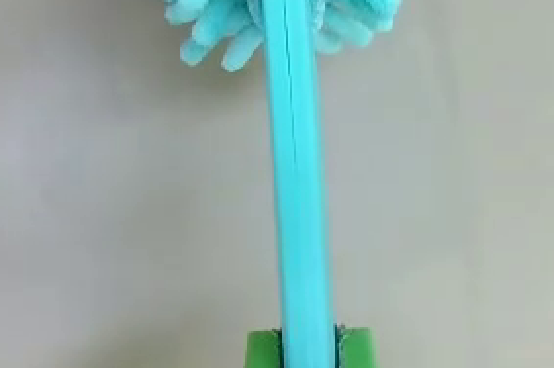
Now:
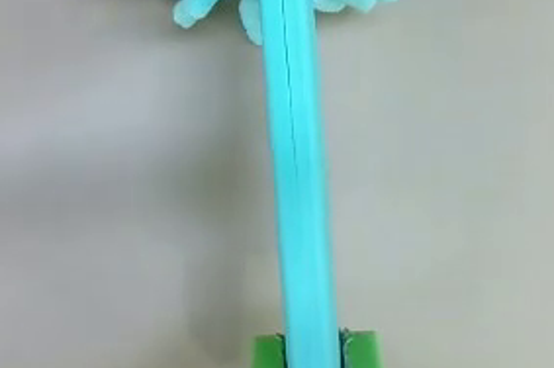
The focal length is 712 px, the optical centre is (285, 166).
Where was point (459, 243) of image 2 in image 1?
hidden
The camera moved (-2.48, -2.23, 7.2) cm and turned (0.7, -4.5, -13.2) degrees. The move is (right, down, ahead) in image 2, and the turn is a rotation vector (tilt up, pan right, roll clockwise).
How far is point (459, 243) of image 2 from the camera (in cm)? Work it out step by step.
Match in image 1: hidden, so can't triangulate
Estimated depth: about 21.3 cm
